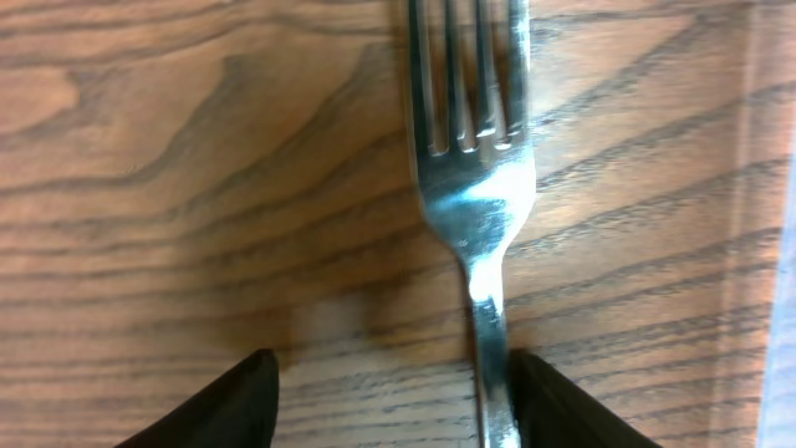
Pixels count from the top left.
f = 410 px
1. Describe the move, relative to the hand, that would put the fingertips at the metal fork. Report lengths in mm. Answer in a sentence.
Seen from the gripper's frame, the fingertips reach the metal fork by moving 17 mm right, 44 mm up and 12 mm forward.
